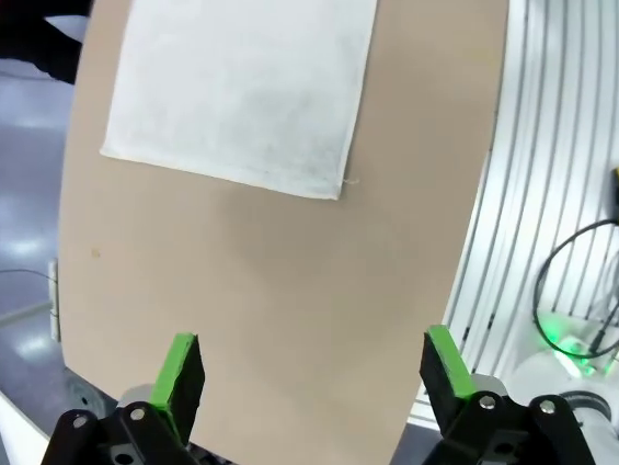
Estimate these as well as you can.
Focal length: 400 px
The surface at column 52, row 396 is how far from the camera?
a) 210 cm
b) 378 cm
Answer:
a) 210 cm
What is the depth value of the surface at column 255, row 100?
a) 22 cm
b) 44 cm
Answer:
b) 44 cm
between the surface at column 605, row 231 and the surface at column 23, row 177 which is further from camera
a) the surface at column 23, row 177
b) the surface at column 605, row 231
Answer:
a) the surface at column 23, row 177
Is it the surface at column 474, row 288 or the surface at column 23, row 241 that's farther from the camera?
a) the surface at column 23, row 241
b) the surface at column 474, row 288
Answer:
a) the surface at column 23, row 241
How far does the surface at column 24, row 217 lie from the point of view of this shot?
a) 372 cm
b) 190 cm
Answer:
b) 190 cm
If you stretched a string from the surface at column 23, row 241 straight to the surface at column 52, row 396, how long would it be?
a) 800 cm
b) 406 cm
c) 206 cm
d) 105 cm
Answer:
d) 105 cm
